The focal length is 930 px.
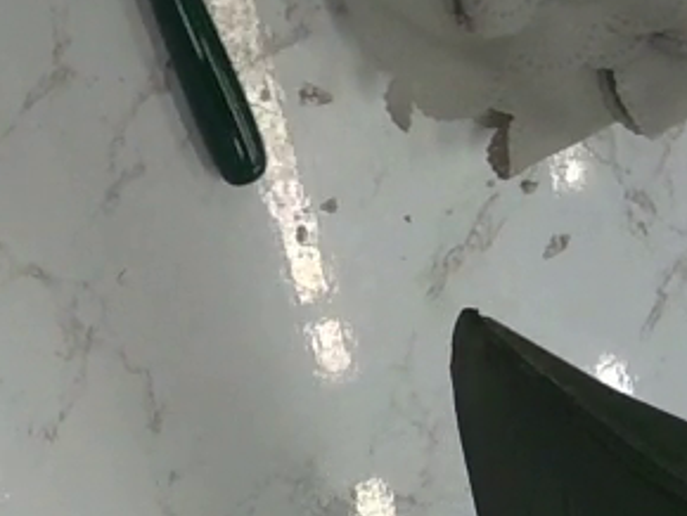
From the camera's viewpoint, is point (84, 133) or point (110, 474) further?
point (110, 474)

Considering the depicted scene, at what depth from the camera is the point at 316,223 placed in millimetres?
280

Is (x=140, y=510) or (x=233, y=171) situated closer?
(x=233, y=171)

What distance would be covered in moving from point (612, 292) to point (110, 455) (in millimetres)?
181

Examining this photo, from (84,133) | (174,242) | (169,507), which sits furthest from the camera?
(169,507)

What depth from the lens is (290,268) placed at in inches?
11.03

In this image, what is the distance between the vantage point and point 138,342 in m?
0.26

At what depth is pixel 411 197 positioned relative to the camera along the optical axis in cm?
29.2

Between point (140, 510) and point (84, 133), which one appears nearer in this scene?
point (84, 133)

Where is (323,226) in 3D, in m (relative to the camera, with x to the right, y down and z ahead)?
(-0.007, -0.010, 0.281)

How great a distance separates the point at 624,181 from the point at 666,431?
0.779 feet

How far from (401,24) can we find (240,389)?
0.384 feet

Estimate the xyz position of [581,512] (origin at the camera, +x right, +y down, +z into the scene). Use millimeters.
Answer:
(25, 27, 104)

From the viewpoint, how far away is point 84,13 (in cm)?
23.2

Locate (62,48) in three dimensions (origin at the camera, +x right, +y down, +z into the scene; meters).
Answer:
(-0.073, -0.055, 0.232)

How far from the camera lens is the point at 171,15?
235 millimetres

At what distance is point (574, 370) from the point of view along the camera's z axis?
0.12m

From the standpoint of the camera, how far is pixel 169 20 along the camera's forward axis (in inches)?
9.27

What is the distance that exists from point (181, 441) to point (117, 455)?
2.0 cm

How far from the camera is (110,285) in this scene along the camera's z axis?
0.26 m

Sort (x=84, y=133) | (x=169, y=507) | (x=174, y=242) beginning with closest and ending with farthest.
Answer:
(x=84, y=133) → (x=174, y=242) → (x=169, y=507)

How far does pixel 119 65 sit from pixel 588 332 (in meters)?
0.19

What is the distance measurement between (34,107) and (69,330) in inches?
2.50
